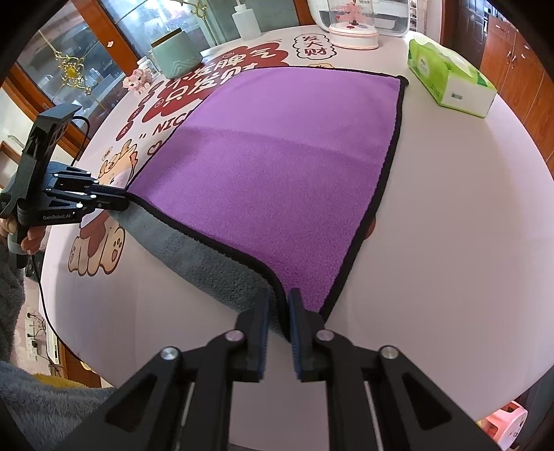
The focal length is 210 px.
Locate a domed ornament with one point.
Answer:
(353, 24)

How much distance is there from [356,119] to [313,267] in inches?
6.47

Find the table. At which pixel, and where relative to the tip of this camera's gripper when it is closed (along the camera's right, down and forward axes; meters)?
(450, 226), offset (0.146, -0.047, 0.006)

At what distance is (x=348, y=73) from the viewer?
0.23 metres

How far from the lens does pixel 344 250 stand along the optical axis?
0.486 ft

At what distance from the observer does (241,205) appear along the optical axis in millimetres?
183

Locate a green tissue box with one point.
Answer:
(450, 83)

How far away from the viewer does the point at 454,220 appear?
136mm

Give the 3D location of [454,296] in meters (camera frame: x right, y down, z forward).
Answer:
(0.138, 0.045, 0.117)

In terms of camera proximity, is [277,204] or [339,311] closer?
[339,311]

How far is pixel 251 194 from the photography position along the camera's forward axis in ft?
0.61

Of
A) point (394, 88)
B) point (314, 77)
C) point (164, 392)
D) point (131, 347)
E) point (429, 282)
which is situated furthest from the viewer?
point (314, 77)

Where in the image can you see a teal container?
(176,52)

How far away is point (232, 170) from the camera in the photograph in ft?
0.66

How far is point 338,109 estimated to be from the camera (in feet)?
0.66

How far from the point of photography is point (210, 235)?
0.18m

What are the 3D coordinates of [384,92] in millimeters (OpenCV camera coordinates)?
(138, -188, 197)

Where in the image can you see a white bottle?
[246, 20]

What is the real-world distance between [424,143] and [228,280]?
23.3cm

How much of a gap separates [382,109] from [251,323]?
0.25 m

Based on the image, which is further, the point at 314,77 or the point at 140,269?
the point at 314,77

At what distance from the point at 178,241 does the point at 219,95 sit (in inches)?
9.71
